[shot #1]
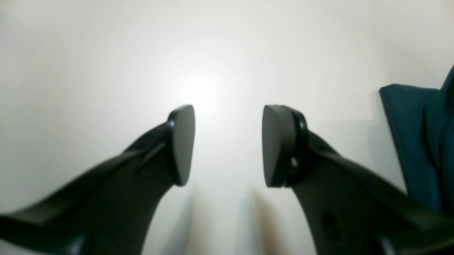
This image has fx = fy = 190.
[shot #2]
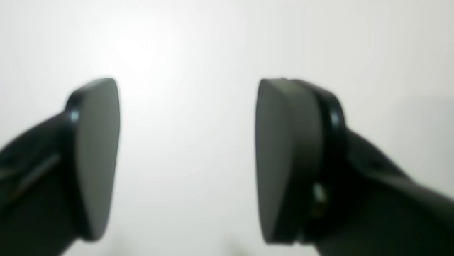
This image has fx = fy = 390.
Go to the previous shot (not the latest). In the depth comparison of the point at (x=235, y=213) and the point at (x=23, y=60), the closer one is the point at (x=235, y=213).
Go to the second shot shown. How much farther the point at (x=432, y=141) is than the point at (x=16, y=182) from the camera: 13 centimeters.
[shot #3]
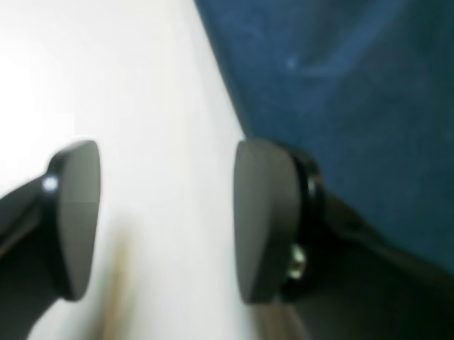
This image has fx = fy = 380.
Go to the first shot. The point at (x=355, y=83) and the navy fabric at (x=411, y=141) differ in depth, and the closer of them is the navy fabric at (x=411, y=141).
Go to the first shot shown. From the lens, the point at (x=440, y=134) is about 17 centimeters away.
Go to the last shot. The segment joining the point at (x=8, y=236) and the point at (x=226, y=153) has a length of 9 centimeters.
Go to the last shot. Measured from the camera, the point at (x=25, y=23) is 13 centimeters away.
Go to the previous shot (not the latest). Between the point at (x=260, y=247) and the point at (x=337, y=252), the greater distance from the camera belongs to the point at (x=260, y=247).
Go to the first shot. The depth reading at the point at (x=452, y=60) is 23 centimeters.
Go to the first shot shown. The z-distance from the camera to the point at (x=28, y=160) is 16 centimeters.
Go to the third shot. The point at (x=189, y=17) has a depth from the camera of 16 centimeters.
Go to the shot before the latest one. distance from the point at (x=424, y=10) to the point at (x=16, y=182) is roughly 23 centimeters
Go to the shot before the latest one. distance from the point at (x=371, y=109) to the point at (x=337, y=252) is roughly 13 centimeters
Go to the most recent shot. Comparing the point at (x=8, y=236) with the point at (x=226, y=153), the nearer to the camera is the point at (x=8, y=236).
